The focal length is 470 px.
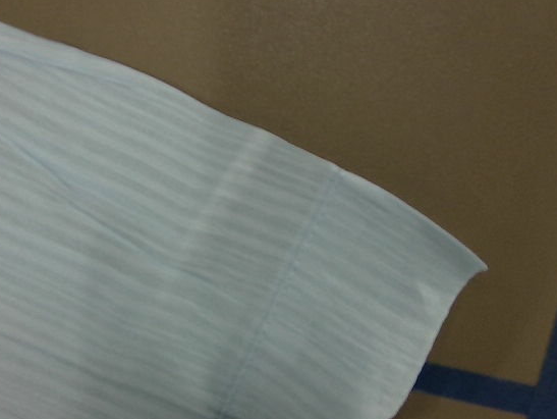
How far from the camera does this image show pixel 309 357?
146 millimetres

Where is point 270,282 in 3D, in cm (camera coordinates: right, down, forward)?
(-0.3, 2.3, 14.6)

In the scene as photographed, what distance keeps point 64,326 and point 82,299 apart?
1.0 centimetres

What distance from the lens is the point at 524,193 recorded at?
0.482ft

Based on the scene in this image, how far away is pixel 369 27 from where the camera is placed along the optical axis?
0.462 feet

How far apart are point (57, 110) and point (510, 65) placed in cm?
13.7

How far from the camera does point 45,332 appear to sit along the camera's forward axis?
14.3 centimetres

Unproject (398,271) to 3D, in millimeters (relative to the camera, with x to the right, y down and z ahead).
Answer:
(37, 19, 147)

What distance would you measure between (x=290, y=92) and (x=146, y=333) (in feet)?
0.282

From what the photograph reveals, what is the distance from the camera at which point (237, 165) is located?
0.466ft

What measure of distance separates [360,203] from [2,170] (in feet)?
0.358

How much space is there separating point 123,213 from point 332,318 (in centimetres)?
7.2

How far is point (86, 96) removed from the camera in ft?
0.454

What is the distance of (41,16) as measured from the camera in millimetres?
136

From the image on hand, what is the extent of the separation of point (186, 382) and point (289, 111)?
0.089m

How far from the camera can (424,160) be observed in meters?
0.145

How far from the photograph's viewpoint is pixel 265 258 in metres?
0.145

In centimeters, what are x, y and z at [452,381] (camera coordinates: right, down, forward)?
(5.4, 5.4, 15.0)
